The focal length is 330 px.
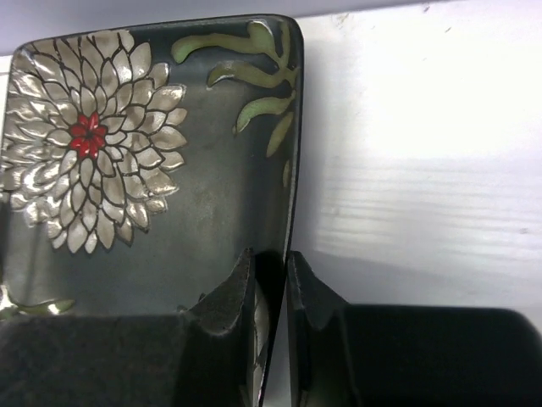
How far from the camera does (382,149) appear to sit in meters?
0.14

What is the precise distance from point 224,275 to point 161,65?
10.8 centimetres

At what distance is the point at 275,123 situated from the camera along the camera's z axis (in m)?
0.15

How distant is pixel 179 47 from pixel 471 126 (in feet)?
0.45

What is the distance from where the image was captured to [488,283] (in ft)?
0.41

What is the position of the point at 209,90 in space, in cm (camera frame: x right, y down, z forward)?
(-3.2, -5.6, 16.2)

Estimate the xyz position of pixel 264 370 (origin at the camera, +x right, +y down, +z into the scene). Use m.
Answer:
(-0.004, 0.067, 0.134)

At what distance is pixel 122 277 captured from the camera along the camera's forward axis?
167mm

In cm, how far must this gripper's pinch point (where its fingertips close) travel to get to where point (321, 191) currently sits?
3.7

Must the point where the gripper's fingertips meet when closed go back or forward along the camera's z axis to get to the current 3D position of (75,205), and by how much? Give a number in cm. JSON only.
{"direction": "forward", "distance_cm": 2.9}

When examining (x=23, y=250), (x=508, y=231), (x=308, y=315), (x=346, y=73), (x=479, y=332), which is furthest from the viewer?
(x=23, y=250)

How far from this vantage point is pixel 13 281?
0.593ft

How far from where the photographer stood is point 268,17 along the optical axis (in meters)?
0.14

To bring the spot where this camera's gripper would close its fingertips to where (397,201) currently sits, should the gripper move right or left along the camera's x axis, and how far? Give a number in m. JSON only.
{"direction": "right", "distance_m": 0.053}

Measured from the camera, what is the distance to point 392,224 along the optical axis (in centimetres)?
13.7

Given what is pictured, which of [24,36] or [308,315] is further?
[24,36]

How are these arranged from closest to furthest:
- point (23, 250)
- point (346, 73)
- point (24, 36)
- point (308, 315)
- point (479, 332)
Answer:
point (479, 332) → point (308, 315) → point (346, 73) → point (23, 250) → point (24, 36)

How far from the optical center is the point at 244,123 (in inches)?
6.10

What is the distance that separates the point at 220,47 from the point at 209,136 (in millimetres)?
41

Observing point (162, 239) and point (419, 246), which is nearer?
point (419, 246)

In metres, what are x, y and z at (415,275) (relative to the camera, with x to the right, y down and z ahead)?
(0.056, 0.028, 0.133)

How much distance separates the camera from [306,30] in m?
0.16

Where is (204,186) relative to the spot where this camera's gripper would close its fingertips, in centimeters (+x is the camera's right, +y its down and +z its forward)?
(-3.2, -3.2, 1.2)

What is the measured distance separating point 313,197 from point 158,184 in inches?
3.05

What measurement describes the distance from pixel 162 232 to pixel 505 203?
149mm

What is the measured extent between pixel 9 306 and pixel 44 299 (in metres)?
0.02

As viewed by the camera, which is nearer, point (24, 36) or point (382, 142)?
point (382, 142)
